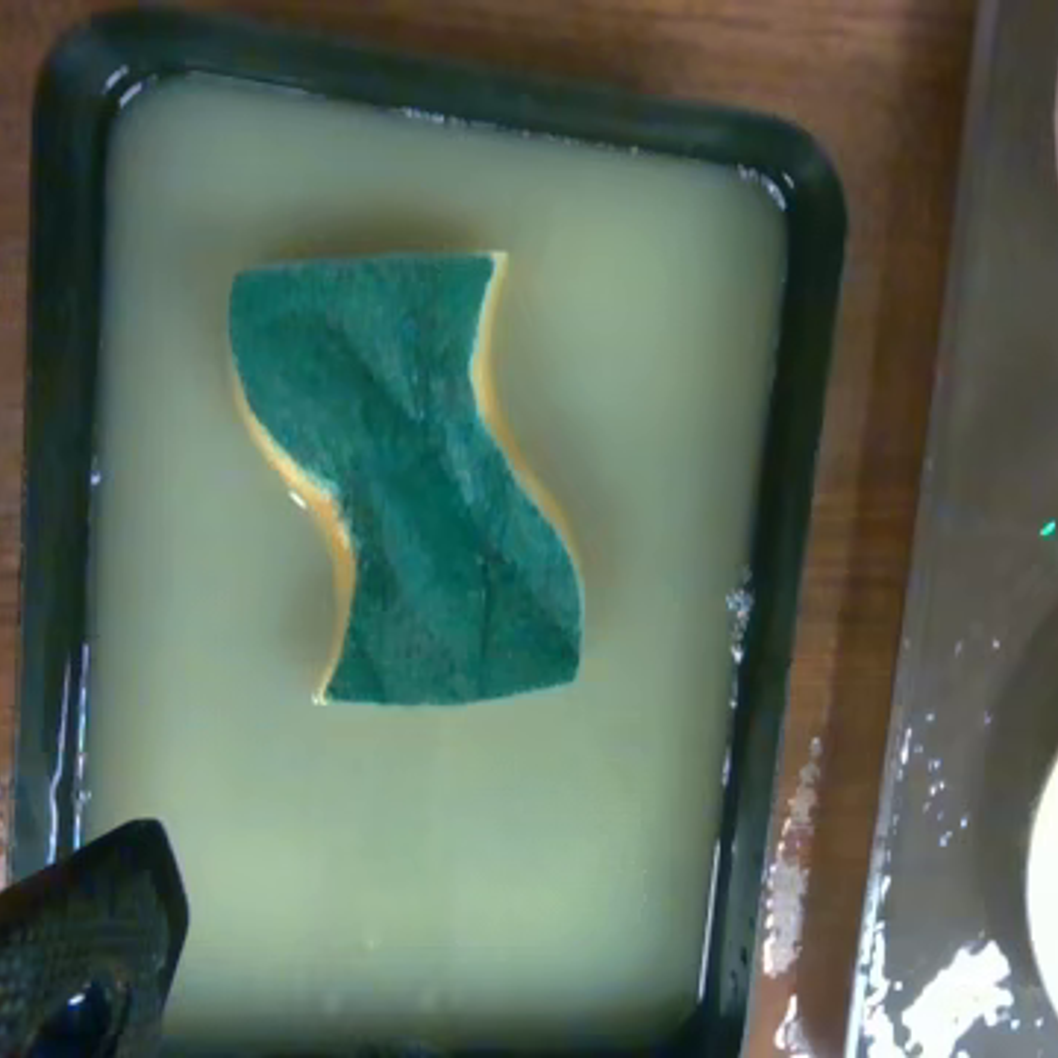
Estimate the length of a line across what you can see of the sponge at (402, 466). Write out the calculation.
Real size ~ 11.8 cm
Edges: (354, 260), (459, 704)
Size in the image = sqrt((459 - 354)**2 + (704 - 260)**2) = 456 px
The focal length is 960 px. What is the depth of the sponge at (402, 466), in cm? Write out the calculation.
Distance = focal length * real size / size in the image = 960 * 11.8 / 456 = 24.8 cm
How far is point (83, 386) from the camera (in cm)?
24.6
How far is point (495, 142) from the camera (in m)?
0.259
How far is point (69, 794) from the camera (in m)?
0.255
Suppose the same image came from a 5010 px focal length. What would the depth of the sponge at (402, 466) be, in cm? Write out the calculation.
Distance = focal length * real size / size in the image = 5010 * 11.8 / 456 = 129.6 cm
